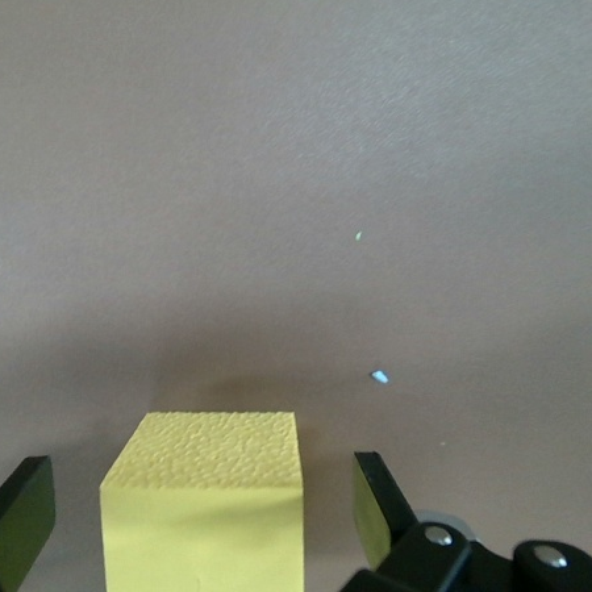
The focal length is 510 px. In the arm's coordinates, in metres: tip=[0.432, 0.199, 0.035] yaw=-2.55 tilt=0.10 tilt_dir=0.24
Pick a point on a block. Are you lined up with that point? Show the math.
Block: at (203, 490)
Where the gripper would land: (203, 463)
Error right in the picture: about 0.002 m
Error up in the picture: about 0.000 m
Picture right, in the arm's axes = (cos(yaw), sin(yaw)) = (cos(-2.55), sin(-2.55)) = (-0.830, -0.558)
Picture up, in the arm's axes = (-sin(yaw), cos(yaw)) = (0.558, -0.830)
Move = error right * picture right + error up * picture up = 0.002 * (-0.830, -0.558) + 0.000 * (0.558, -0.830) = (-0.002, -0.001) m
Target = tip + move = (0.432, 0.199) + (-0.002, -0.001) = (0.430, 0.198) m
Distance to move = sqrt((-0.002)^2 + (-0.001)^2) = 0.002 m
Lined up (within 0.02 m)? 0.002 < 0.02, so yes
